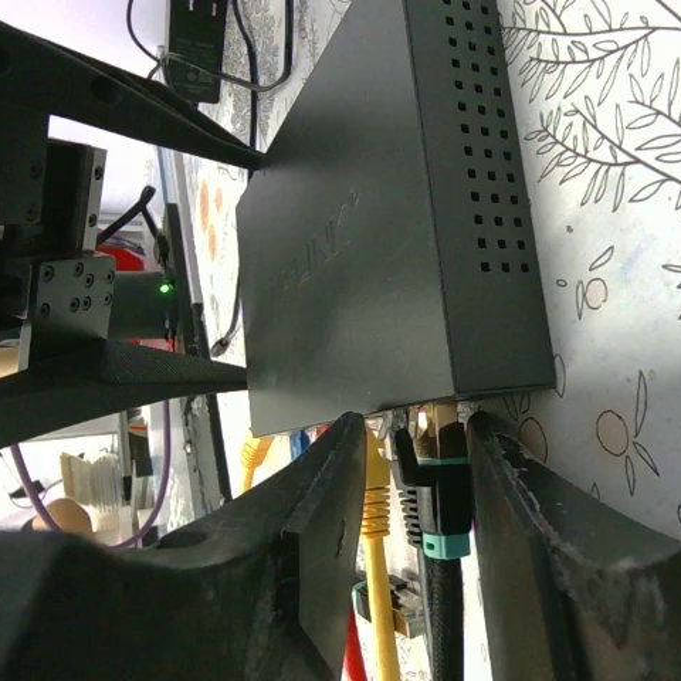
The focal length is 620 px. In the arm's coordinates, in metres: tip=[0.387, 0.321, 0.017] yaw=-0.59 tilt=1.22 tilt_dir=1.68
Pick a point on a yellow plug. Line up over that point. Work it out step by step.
Yellow plug: pixel (379, 603)
Spot straight below the gripper: (418, 422)
Gap right in the image ≈ -0.024 m
Gap up in the image ≈ -0.057 m
Image right, in the arm's axes = (cos(yaw), sin(yaw)) = (cos(-0.59), sin(-0.59)) = (0.831, -0.556)
Image up, in the arm's axes = (-sin(yaw), cos(yaw)) = (0.556, 0.831)
Move = gap right × image right + gap up × image up = -0.024 × (0.831, -0.556) + (-0.057) × (0.556, 0.831) = (-0.052, -0.034) m
Goal = tip + move = (0.387, 0.321) + (-0.052, -0.034) = (0.335, 0.287) m
Length of the move = √((-0.052)² + (-0.034)²) = 0.062 m
Lined up already (within 0.02 m)? 0.062 ≥ 0.02, so no
